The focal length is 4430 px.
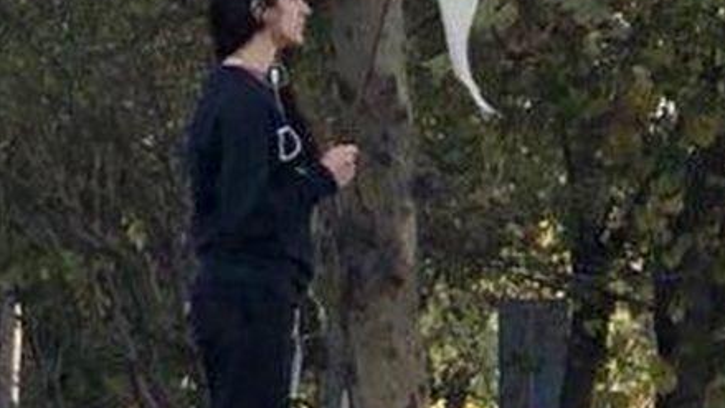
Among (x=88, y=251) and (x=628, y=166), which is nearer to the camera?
(x=628, y=166)

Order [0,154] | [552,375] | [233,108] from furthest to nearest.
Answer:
[0,154] → [552,375] → [233,108]

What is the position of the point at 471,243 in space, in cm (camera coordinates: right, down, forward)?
(73, 27, 2985)

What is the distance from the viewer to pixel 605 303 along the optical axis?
2774 centimetres

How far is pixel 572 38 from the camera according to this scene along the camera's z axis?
2018cm

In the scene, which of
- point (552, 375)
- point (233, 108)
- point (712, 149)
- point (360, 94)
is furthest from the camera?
point (552, 375)

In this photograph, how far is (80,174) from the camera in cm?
3340

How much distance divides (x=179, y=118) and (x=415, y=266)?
39.7 feet

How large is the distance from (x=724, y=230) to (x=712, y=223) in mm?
782

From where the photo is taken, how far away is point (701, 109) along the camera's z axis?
20322mm

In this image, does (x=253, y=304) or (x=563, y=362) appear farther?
(x=563, y=362)

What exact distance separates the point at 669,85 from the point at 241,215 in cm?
1086

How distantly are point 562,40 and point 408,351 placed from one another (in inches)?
74.6

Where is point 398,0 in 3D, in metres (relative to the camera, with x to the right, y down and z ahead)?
(0.16, -0.88, 19.25)

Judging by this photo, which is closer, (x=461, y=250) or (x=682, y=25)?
(x=682, y=25)

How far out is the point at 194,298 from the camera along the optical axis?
1019 cm

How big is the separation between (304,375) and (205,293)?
24883mm

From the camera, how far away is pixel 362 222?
62.5 feet

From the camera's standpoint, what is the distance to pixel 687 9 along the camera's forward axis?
19979 mm

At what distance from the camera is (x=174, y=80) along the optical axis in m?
31.0

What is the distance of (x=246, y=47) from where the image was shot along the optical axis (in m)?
10.1

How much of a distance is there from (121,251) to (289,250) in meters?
23.6

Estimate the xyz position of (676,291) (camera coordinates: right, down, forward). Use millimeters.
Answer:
(1796, 501, 25352)
